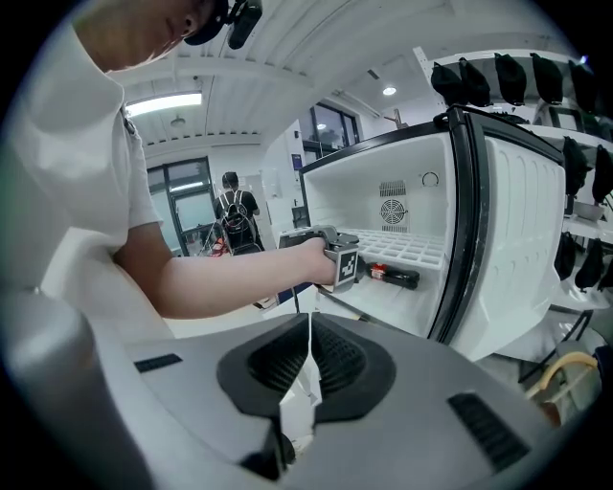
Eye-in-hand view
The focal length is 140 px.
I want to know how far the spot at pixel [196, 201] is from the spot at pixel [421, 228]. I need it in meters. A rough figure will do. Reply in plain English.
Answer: The real-world distance between the spot at pixel [196, 201] and the spot at pixel [421, 228] is approximately 3.49m.
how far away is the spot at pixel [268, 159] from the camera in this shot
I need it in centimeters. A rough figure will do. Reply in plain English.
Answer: The spot at pixel [268, 159] sits 296cm from the camera.
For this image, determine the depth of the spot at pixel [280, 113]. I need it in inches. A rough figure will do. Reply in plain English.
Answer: From where the picture was taken, the spot at pixel [280, 113] is about 79in away.
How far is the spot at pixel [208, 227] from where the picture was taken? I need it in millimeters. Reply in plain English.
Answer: The distance between the lens and the spot at pixel [208, 227] is 2680mm.
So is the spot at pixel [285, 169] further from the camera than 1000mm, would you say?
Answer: yes
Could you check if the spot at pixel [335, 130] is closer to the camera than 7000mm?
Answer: yes
